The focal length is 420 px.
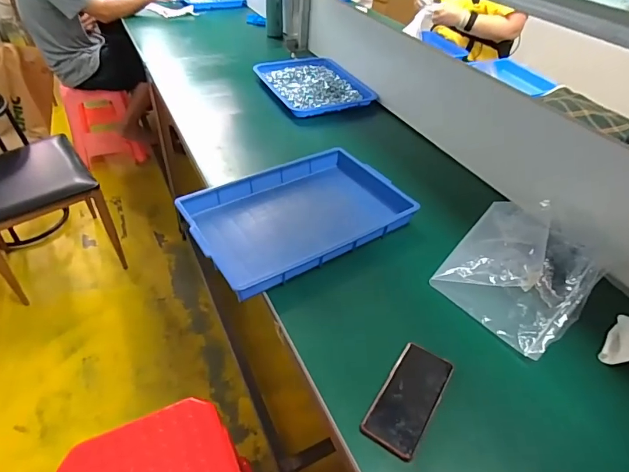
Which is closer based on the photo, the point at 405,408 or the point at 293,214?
the point at 405,408

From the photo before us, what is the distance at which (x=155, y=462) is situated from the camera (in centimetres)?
76.5

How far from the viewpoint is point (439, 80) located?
1120 mm

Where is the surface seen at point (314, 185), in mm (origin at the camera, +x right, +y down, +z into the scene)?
(-1, -124, 1017)

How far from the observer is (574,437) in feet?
2.17

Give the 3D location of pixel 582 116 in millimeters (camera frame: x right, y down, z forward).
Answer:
(746, -334, 1161)

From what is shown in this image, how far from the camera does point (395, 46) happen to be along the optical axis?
4.260ft

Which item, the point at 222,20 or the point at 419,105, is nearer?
the point at 419,105

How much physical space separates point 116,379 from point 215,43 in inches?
64.57

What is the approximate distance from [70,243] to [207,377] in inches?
41.60

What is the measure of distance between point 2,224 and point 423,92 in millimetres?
1798

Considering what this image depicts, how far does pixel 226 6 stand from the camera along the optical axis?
86.06 inches

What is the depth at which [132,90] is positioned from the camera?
2339 millimetres

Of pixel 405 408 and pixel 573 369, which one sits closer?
pixel 405 408

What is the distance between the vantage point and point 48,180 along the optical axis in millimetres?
1771

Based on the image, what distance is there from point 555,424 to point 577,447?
42mm

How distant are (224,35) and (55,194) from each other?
109.7cm

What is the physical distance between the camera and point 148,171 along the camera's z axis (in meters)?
2.54

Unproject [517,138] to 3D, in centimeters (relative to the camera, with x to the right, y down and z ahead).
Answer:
(44.1, -21.1, 90.5)

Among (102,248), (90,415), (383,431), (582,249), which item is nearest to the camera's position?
(383,431)

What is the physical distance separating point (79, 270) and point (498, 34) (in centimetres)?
201.6

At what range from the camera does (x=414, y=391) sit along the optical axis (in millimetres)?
598

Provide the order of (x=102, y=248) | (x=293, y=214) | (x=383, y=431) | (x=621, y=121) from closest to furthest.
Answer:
(x=383, y=431)
(x=293, y=214)
(x=621, y=121)
(x=102, y=248)
